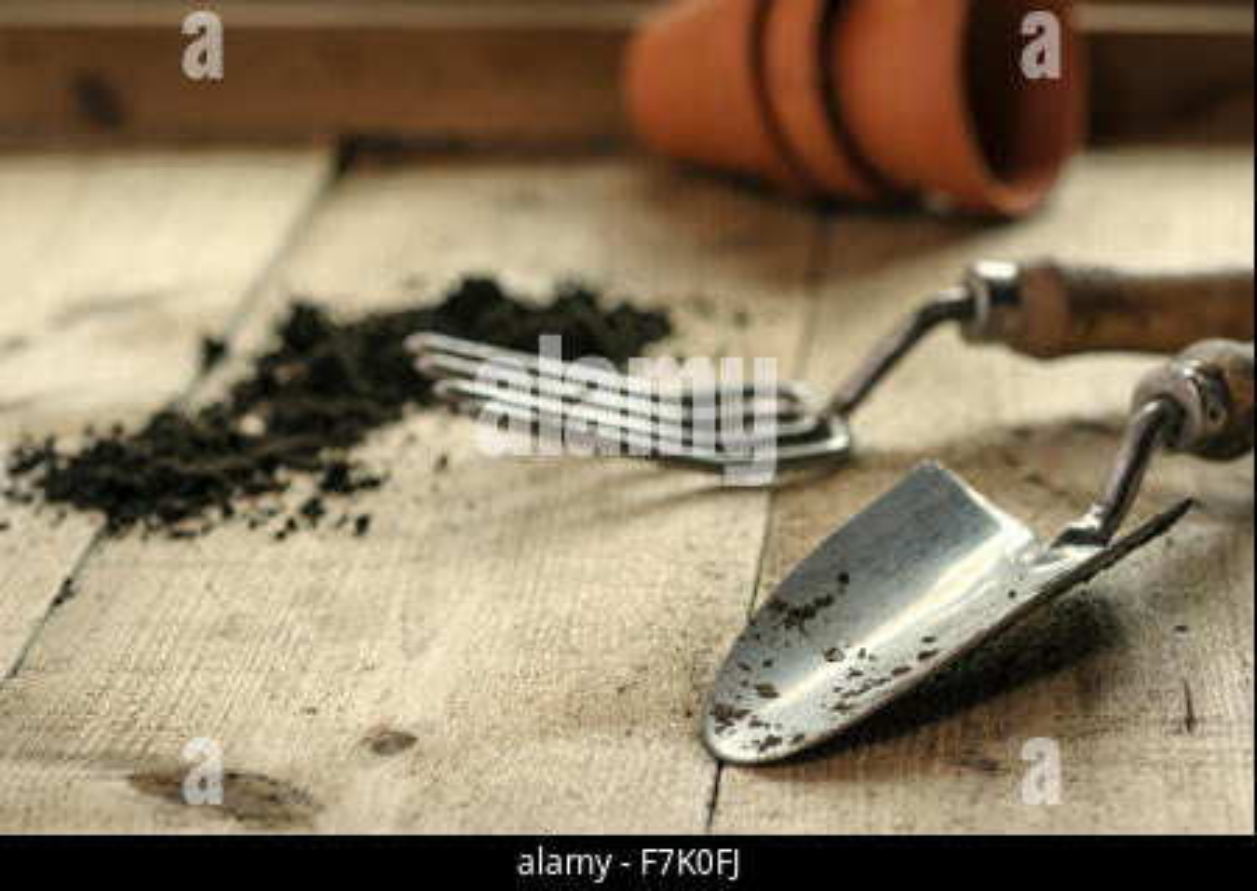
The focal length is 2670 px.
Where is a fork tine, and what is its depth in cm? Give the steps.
Position in the image: (677, 451)
Endpoints: (451, 400), (842, 453)
Size in pixels = sqrt((842 - 451)^2 + (453 - 400)^2) = 395 px
Actual size ≈ 11.7 cm
Depth = focal length * actual size / size in pixels = 2670 * 11.7 / 395 = 79.1 cm
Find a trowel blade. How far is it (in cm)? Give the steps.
Position in the image: (889, 615)
Endpoints: (705, 722), (1185, 504)
Size in pixels = sqrt((1185 - 705)^2 + (722 - 504)^2) = 527 px
Actual size ≈ 13.4 cm
Depth = focal length * actual size / size in pixels = 2670 * 13.4 / 527 = 67.9 cm
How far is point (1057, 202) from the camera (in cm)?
100.7
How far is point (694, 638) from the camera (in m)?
0.703
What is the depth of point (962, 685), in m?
0.665
